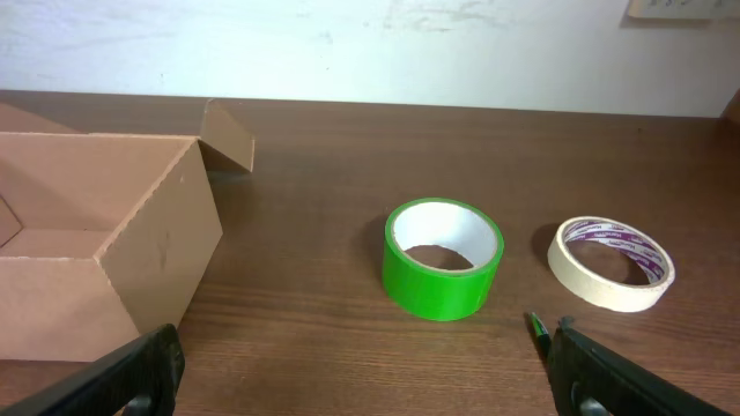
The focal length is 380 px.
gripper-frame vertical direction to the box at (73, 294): down
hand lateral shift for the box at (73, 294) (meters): left: 0.159
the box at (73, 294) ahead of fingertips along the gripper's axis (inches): 3.5
